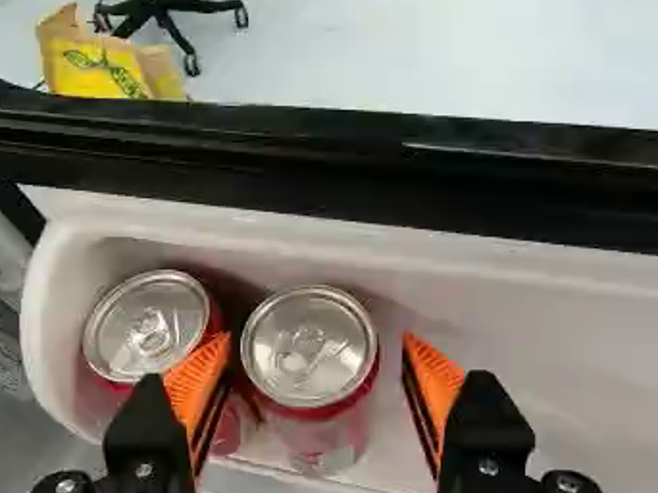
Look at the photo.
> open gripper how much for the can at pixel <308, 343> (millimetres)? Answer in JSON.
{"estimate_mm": 47}
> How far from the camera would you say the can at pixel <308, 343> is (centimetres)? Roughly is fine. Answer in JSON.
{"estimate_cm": 18}
